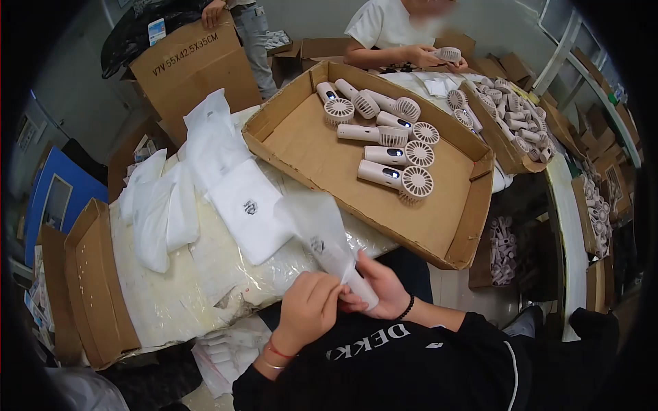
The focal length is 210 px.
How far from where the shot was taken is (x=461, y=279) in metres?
1.014

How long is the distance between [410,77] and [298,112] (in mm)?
382

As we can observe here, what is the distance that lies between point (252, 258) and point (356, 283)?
0.596 feet

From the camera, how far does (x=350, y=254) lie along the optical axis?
297 millimetres

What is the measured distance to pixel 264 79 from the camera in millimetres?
966

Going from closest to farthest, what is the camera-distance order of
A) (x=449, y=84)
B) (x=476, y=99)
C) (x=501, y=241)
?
(x=476, y=99), (x=449, y=84), (x=501, y=241)

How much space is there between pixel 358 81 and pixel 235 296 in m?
0.532

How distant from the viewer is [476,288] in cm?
88.5

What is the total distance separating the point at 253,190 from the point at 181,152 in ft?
0.900

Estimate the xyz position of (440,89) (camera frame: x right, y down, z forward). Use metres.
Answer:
(0.343, -0.384, 0.489)

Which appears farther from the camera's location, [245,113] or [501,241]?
[501,241]

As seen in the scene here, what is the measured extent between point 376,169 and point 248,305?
1.080 ft

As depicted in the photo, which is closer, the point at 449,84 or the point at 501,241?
the point at 449,84

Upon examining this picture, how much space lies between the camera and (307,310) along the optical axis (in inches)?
9.47

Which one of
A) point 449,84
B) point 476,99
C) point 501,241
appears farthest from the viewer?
point 501,241

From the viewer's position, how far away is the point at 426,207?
1.229ft

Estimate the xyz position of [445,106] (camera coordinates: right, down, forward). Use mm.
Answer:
(335, -312, 474)

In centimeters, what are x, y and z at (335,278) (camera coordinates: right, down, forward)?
(1.0, 8.1, 26.3)

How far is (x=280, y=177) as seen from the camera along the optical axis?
39.3cm

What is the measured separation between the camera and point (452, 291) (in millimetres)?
1001

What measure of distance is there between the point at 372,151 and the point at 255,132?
0.767 ft

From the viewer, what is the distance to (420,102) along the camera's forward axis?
38.7cm
